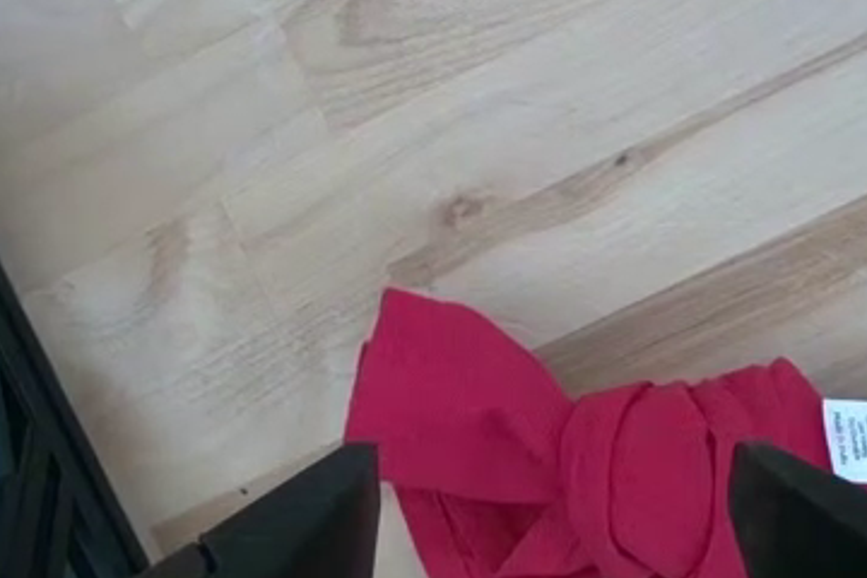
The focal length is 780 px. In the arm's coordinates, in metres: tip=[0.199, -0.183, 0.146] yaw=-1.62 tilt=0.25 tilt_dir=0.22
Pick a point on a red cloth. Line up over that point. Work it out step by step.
Red cloth: pixel (562, 492)
Spot straight below the gripper: (553, 352)
Offset right in the image ≈ 0.002 m
Offset up in the image ≈ -0.036 m
Image right, in the arm's axes = (cos(yaw), sin(yaw)) = (cos(-1.62), sin(-1.62)) = (-0.049, -0.999)
Image up, in the arm's axes = (-sin(yaw), cos(yaw)) = (0.999, -0.049)
Move = offset right · image right + offset up · image up = 0.002 · (-0.049, -0.999) + (-0.036) · (0.999, -0.049) = (-0.036, 0.000) m
Goal = tip + move = (0.199, -0.183) + (-0.036, 0.000) = (0.163, -0.183) m
Distance to move = √((-0.036)² + 0.000²) = 0.036 m
Lined up before the move (within 0.02 m)? 0.036 ≥ 0.02, so no
